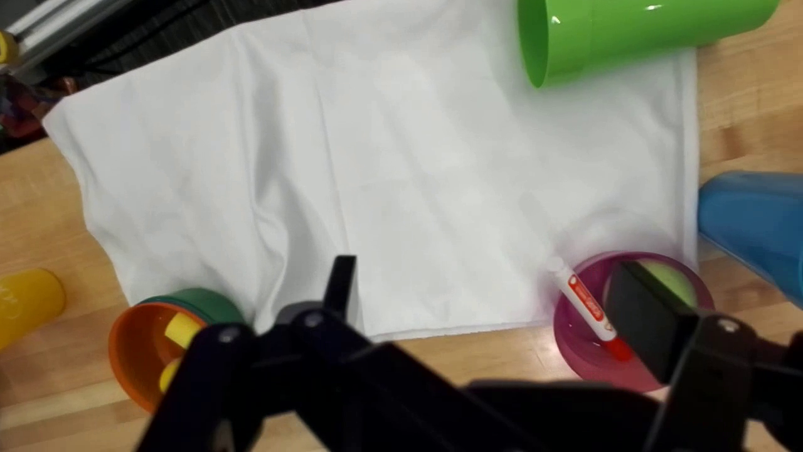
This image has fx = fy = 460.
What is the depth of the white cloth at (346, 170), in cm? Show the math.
Actual size ≈ 56.2 cm
Edges: (74, 170), (697, 170)
Apparent size = 697 − 74 = 623 px
Distance from the camera = focal length × actual size / apparent size = 460 × 56.2 / 623 = 41.5 cm
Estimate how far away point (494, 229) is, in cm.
41.1
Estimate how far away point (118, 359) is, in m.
0.432
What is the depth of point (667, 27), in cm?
30.0
